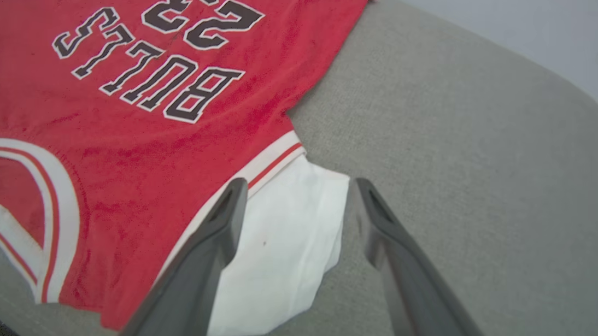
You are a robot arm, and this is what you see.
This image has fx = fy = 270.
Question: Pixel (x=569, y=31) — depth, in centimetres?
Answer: 45.2 centimetres.

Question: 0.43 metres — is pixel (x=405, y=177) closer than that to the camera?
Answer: Yes.

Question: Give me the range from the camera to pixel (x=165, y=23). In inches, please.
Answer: 9.9 inches.

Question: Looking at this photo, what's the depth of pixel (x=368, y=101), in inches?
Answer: 9.8 inches.

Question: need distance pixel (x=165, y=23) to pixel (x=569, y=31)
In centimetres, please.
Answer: 65.4 centimetres.

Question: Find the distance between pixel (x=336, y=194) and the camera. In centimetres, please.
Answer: 19.7 centimetres.

